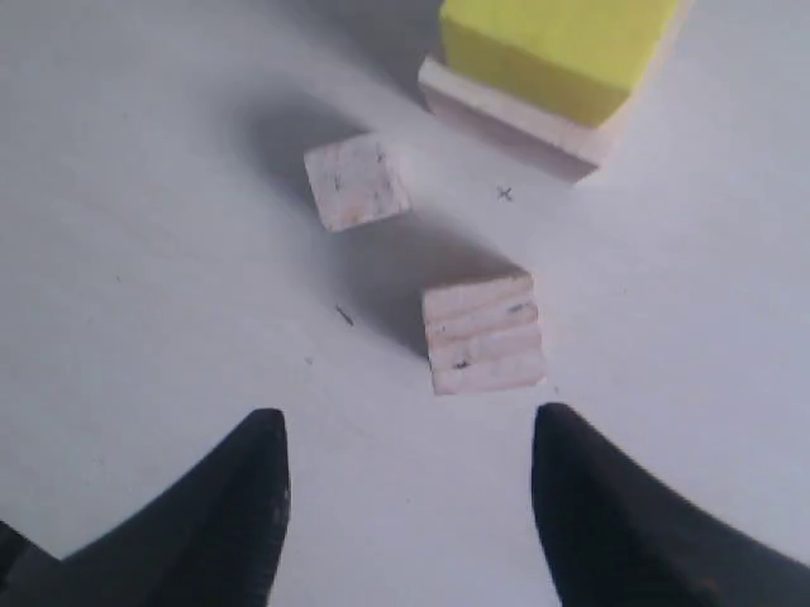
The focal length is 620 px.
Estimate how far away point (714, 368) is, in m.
0.30
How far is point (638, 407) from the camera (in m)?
0.31
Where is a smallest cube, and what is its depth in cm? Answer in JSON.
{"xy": [356, 182], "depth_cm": 28.5}
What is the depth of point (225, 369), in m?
0.34
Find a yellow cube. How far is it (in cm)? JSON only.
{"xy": [572, 57], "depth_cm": 17.3}
